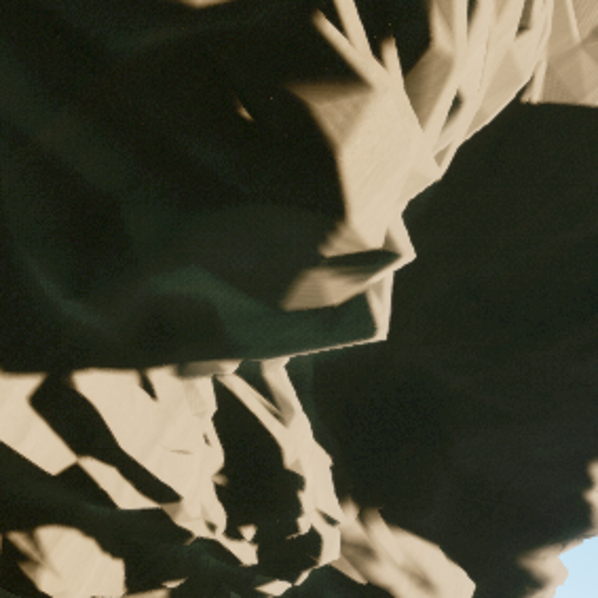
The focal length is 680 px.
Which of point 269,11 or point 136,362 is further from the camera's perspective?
point 136,362

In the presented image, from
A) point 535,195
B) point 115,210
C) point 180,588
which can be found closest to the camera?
point 115,210

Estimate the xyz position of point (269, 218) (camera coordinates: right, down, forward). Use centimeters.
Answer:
(-27, -81, 797)

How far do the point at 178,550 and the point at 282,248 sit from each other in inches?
401

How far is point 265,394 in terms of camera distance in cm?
1541

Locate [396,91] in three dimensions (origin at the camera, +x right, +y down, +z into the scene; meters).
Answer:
(1.16, -2.25, 8.19)

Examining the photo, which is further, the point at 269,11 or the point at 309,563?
the point at 309,563

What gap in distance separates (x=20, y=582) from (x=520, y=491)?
1892 cm

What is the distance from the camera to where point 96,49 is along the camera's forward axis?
24.8 ft

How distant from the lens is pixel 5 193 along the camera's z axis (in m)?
8.84

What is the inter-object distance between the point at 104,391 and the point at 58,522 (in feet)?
11.0

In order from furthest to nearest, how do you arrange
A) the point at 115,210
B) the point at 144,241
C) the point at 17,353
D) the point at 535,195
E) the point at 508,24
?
the point at 535,195
the point at 508,24
the point at 17,353
the point at 144,241
the point at 115,210

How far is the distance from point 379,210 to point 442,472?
54.5 feet

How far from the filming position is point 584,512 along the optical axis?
24.8 m

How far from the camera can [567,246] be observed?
2115cm

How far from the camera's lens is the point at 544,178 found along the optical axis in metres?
19.6

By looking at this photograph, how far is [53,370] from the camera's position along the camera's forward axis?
34.9 ft

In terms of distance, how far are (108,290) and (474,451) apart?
18760mm

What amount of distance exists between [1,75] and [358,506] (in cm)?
1676

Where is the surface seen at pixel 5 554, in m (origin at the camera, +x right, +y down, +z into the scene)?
(-5.08, 4.54, 12.19)

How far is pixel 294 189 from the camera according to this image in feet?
24.1

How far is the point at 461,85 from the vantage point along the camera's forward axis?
9.54 m

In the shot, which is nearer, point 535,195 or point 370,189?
point 370,189
